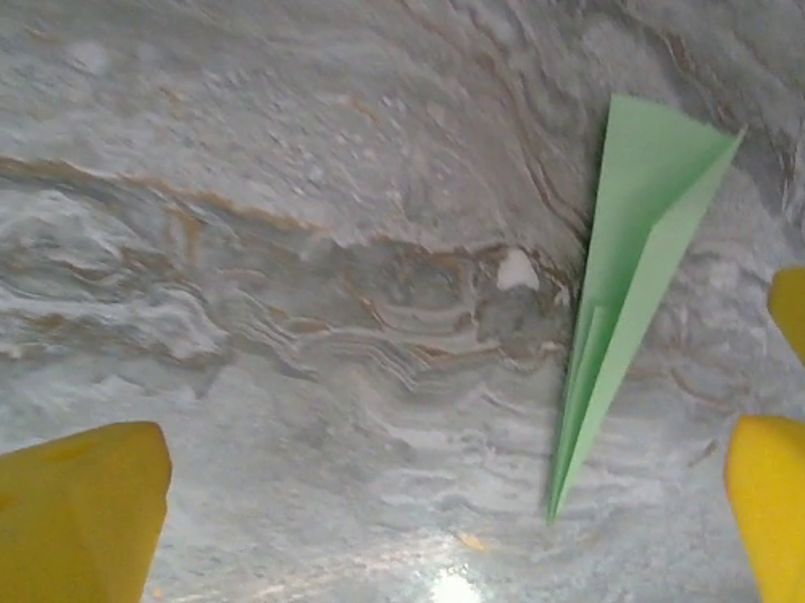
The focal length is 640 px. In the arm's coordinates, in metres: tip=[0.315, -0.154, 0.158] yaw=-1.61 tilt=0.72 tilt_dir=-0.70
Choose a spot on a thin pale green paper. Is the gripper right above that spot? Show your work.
Thin pale green paper: at (665, 160)
Going straight down, the gripper lands at: (247, 355)
Error right in the picture ≈ 0.203 m
Error up in the picture ≈ 0.086 m
Picture right, in the arm's axes = (cos(yaw), sin(yaw)) = (cos(-1.61), sin(-1.61)) = (-0.039, -0.999)
Picture up, in the arm's axes = (-sin(yaw), cos(yaw)) = (0.999, -0.039)
Move = error right · picture right + error up · picture up = 0.203 · (-0.039, -0.999) + 0.086 · (0.999, -0.039) = (0.078, -0.206) m
Target = tip + move = (0.315, -0.154) + (0.078, -0.206) = (0.393, -0.360) m
Length of the move = √(0.078² + (-0.206)²) = 0.220 m
Lined up (within 0.02 m)? 0.220 ≥ 0.02, so no
